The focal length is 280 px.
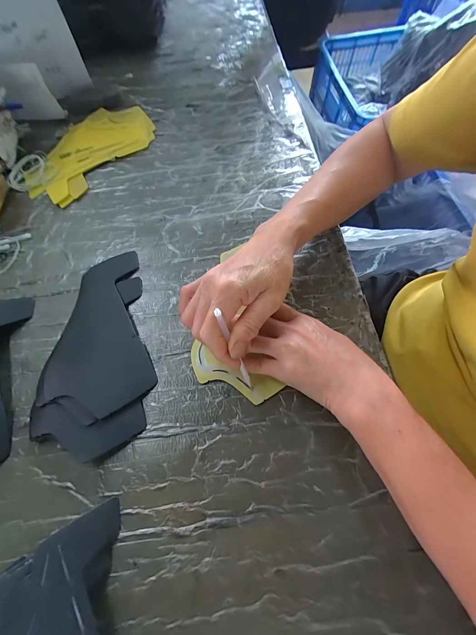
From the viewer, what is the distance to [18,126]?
1.345 ft

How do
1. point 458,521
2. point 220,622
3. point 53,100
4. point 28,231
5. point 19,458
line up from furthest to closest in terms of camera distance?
1. point 53,100
2. point 28,231
3. point 19,458
4. point 220,622
5. point 458,521

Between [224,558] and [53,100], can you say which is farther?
[53,100]

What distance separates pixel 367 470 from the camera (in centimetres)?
25.2

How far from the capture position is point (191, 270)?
34.7 cm

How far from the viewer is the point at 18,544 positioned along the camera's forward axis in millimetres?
240

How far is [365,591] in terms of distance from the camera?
218 mm

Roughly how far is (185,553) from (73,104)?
25.10 inches

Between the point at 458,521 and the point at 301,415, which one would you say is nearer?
the point at 458,521

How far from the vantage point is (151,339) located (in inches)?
12.43

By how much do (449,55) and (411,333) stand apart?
81.9 cm

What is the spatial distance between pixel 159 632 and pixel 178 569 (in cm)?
4.0

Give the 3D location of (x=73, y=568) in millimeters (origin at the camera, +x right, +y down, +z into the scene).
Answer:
(-127, 195, 214)

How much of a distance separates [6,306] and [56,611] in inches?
11.65

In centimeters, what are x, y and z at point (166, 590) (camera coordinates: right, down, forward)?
(-5.9, 22.3, 22.5)

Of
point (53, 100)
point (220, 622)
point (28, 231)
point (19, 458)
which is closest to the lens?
point (220, 622)

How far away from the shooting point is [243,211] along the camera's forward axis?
1.234 feet

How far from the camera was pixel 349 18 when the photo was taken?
5.975ft

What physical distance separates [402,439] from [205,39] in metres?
0.741

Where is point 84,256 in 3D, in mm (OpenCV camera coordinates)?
(-200, -80, 360)

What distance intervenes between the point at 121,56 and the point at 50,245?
0.435 m

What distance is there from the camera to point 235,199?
15.31 inches

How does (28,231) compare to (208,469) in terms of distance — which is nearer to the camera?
(208,469)
